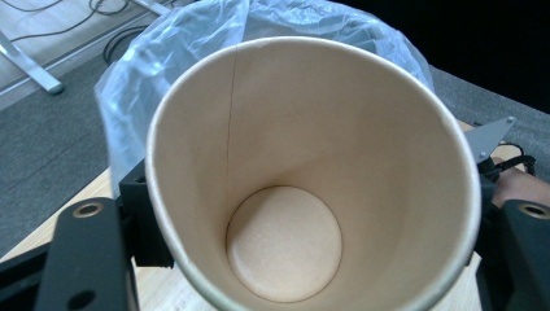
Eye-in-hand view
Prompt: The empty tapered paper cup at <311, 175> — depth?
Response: 151 mm

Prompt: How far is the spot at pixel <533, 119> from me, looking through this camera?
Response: 1306 mm

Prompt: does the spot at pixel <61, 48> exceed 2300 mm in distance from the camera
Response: Nope

